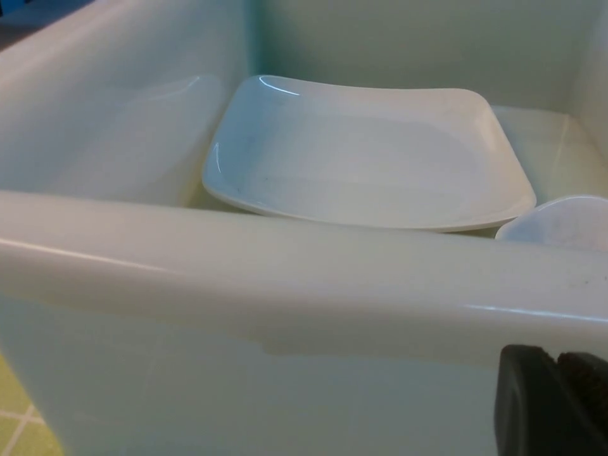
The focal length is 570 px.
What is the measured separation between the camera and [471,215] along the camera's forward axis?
0.390 m

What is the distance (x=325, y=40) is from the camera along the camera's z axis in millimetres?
565

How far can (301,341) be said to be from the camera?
12.6 cm

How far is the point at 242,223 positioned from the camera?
0.141 metres

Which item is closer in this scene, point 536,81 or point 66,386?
point 66,386

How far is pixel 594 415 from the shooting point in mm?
83

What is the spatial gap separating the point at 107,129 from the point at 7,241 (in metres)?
0.155

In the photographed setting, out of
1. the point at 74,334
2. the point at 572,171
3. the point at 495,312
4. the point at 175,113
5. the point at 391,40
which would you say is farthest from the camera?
the point at 391,40

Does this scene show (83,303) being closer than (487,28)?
Yes

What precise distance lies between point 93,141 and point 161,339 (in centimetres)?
13.2

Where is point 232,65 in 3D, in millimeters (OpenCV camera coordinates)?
(-61, -139, 498)

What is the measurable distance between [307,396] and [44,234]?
0.084 m

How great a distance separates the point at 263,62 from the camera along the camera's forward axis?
58.3cm

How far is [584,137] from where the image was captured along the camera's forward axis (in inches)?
20.65

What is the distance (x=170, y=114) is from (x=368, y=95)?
24.2cm

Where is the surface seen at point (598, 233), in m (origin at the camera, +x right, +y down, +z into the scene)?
(0.183, 0.003, 0.347)

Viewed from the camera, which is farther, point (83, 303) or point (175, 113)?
point (175, 113)

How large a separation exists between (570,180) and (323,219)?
0.731ft

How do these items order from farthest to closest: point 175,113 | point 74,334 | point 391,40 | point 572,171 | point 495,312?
point 391,40
point 572,171
point 175,113
point 74,334
point 495,312

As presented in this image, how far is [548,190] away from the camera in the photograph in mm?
444

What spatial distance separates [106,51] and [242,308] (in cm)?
19.7

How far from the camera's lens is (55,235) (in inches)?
5.30

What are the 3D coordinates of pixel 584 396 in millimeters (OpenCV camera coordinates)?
(43, 26, 86)
